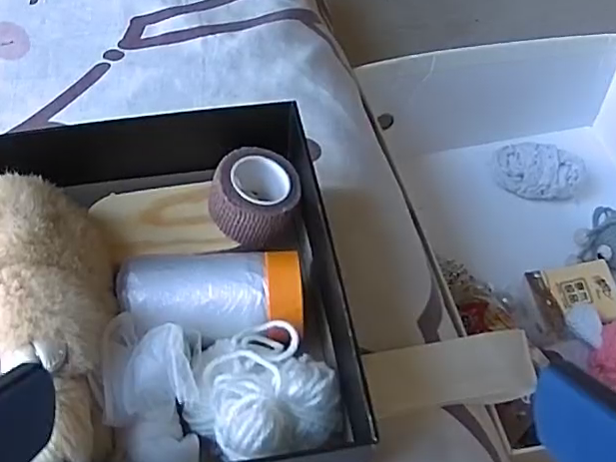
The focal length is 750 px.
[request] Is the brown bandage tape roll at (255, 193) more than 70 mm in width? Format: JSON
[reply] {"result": false}
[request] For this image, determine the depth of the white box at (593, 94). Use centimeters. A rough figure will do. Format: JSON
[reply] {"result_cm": 65}
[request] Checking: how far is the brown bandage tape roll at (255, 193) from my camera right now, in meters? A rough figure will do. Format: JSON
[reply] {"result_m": 0.37}
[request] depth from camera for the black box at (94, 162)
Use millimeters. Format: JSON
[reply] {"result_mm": 371}
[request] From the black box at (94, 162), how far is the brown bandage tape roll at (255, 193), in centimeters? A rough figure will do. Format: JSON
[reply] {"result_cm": 8}
